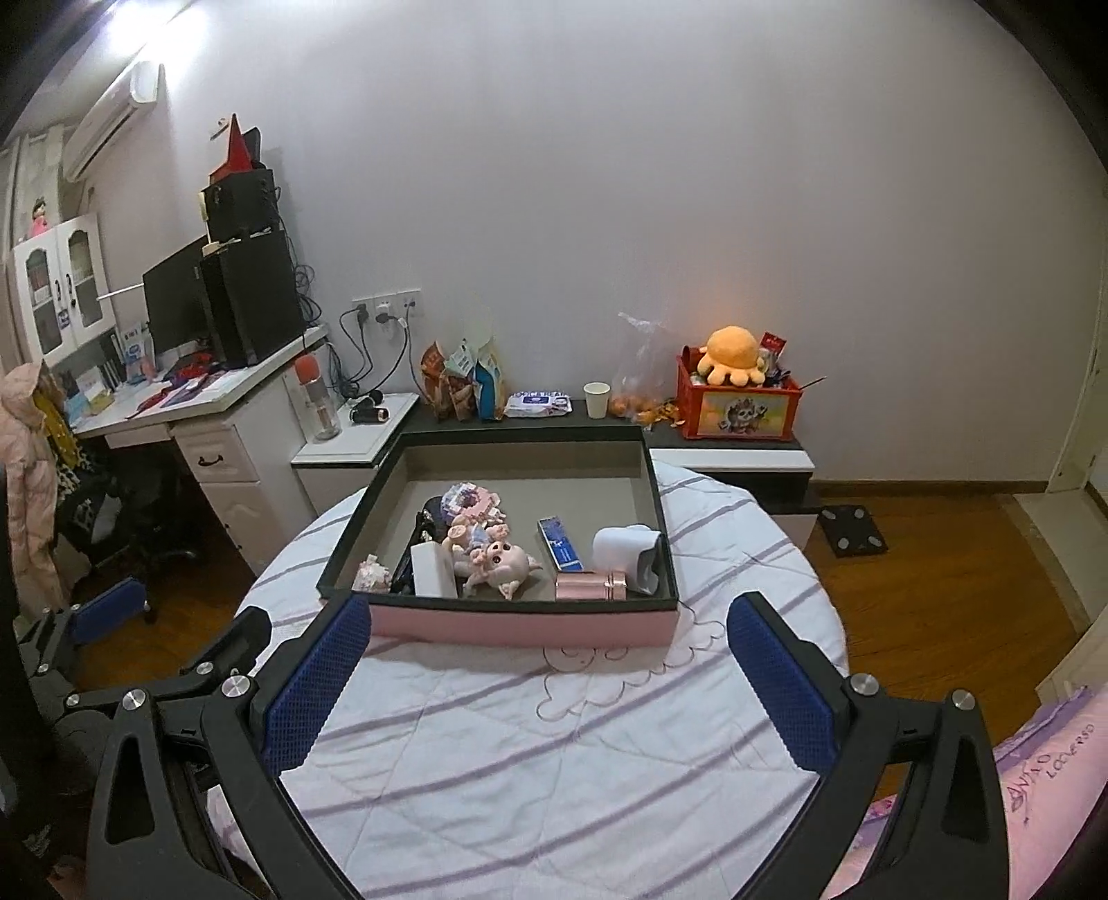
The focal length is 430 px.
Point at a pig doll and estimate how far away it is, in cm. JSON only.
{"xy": [502, 563], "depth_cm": 33.9}
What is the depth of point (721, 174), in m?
0.875
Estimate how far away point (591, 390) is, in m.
1.200
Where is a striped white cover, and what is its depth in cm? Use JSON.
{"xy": [456, 770], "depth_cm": 23.3}
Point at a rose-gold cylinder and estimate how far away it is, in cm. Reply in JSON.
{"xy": [571, 586], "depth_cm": 30.5}
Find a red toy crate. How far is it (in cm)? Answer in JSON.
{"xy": [744, 414], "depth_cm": 104.8}
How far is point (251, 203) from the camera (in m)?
0.818
